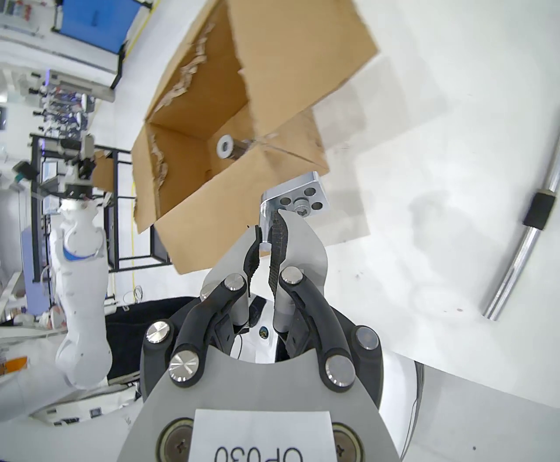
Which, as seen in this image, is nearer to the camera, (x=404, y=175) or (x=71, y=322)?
(x=404, y=175)

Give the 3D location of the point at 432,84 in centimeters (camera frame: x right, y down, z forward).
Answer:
(20.4, -17.2, 23.8)

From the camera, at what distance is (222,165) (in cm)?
52.6

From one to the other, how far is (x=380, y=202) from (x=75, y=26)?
16.090 feet

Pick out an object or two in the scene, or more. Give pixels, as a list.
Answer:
- metal rod (523, 245)
- metal block (306, 194)

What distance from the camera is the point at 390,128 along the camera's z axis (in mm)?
275

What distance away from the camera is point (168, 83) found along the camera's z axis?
1.237ft

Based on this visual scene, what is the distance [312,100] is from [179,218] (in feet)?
0.93

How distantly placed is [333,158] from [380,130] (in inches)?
3.07

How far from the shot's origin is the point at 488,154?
0.21 meters

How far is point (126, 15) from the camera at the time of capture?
8.807 feet

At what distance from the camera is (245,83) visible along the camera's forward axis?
410 millimetres

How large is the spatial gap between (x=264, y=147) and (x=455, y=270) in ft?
0.87

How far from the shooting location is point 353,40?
0.16 metres

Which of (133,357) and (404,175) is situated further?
(133,357)

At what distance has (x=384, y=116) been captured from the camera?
279mm

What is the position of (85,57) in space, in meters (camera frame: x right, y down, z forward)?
(-2.993, -2.752, 3.198)

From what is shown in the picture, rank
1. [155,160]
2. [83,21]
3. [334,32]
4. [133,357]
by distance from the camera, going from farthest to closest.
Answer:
[83,21]
[133,357]
[155,160]
[334,32]
